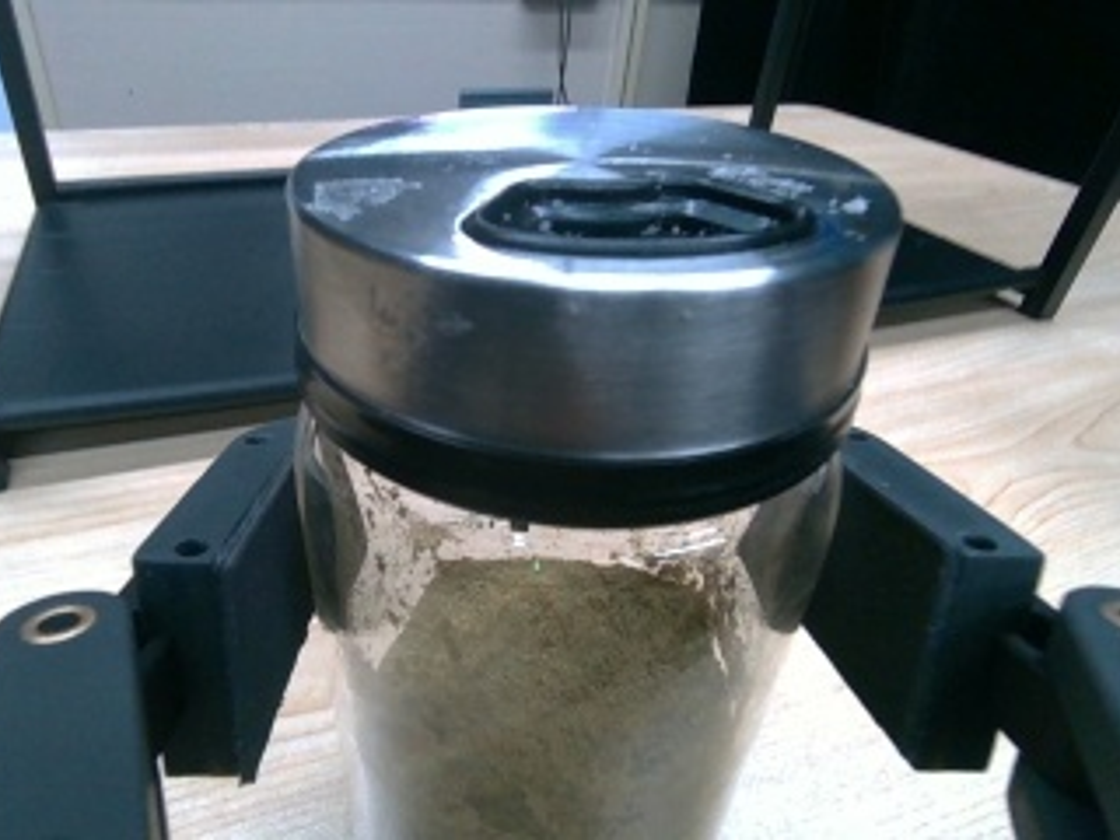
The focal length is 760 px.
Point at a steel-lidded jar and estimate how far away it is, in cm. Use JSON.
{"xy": [589, 274], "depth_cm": 5.7}
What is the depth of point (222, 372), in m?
0.242
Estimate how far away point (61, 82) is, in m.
1.361
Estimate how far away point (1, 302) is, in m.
0.300
